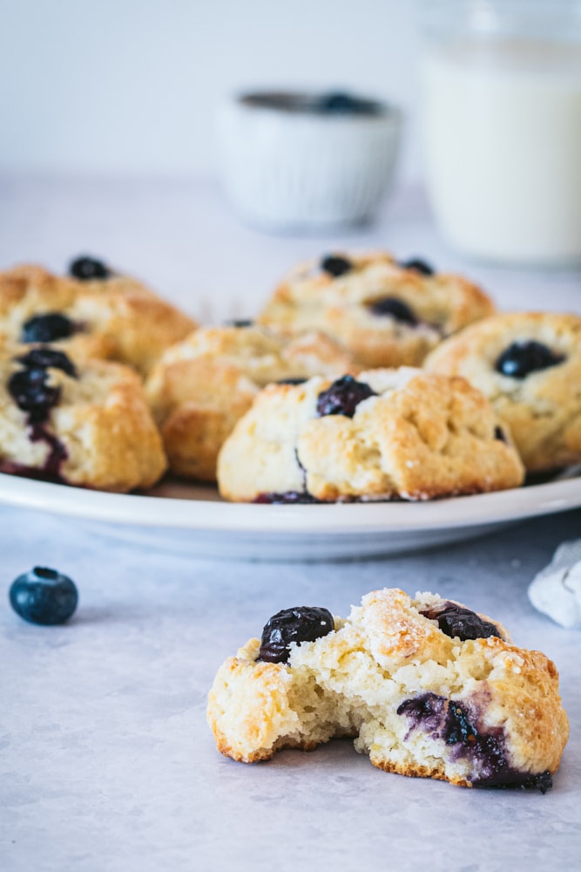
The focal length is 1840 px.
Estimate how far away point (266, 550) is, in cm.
43.7
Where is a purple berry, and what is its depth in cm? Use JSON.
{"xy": [293, 630], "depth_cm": 36.2}
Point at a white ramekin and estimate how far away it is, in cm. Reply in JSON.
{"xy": [305, 160], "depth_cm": 78.0}
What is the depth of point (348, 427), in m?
0.428
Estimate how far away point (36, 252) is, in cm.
81.4
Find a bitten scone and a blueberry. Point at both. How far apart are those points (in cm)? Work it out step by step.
Bitten scone: pixel (395, 693), depth ~ 35.3 cm
Blueberry: pixel (461, 623), depth ~ 36.4 cm
Difference across the image ~ 1.8 cm
Depth difference = 36.4 - 35.3 = 1.1 cm
Straight-line distance = sqrt(difference across the image**2 + depth difference**2) = sqrt(1.8**2 + 1.1**2) = 2.1 cm
